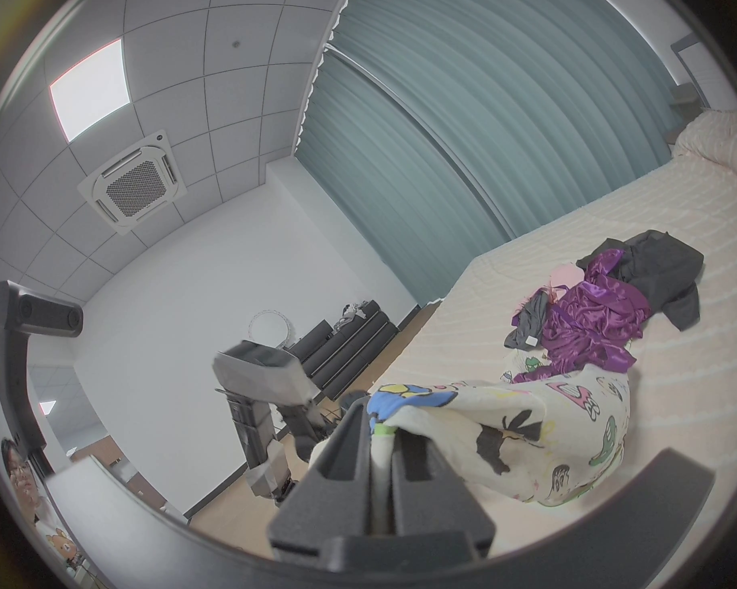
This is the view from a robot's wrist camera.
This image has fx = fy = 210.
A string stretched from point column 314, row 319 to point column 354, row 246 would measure 3.6 feet.
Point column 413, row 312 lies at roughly 9.3 feet from the camera.
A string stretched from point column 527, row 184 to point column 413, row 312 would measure 6.7 feet.
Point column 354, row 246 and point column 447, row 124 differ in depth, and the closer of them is point column 447, row 124.
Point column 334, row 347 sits 7.5 feet from the camera.
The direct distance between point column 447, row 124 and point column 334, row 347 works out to 7.8 feet.
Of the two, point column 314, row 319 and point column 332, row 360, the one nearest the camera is point column 332, row 360.
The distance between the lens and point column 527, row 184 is 3.7 feet.
